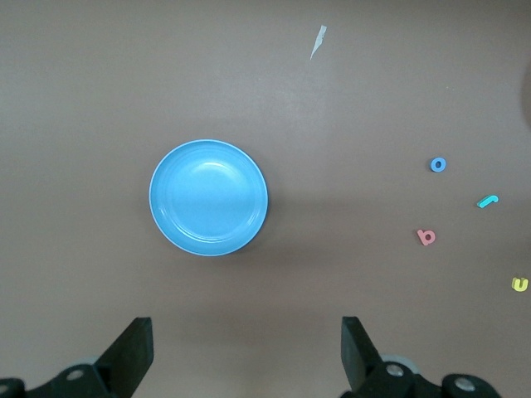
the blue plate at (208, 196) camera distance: 55.0 cm
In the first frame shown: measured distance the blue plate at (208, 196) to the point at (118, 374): 44.2 cm
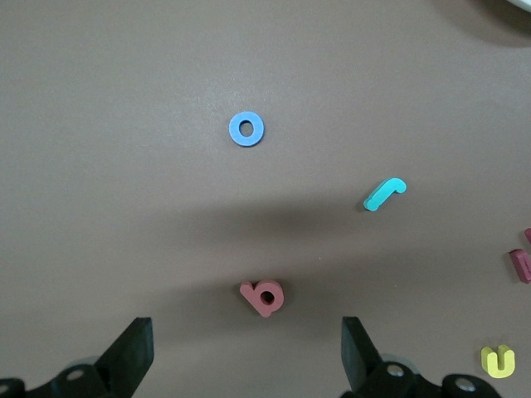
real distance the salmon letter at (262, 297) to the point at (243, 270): 2.6 cm
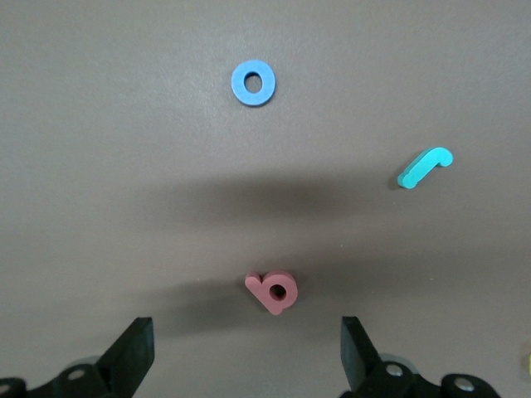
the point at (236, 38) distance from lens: 18.2 cm
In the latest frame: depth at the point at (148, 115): 18.9 cm
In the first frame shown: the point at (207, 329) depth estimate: 60.6 cm
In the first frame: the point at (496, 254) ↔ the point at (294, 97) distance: 45.9 cm
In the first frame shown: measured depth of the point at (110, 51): 51.3 cm
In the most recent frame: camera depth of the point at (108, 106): 18.7 cm
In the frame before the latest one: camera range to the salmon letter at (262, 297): 25.0 cm
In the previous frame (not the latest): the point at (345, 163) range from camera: 24.2 cm
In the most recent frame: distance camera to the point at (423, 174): 19.1 cm
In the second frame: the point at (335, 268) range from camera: 25.2 cm
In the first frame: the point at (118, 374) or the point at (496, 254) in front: the point at (118, 374)
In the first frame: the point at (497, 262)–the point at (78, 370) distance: 67.7 cm
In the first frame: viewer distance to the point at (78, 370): 10.4 cm
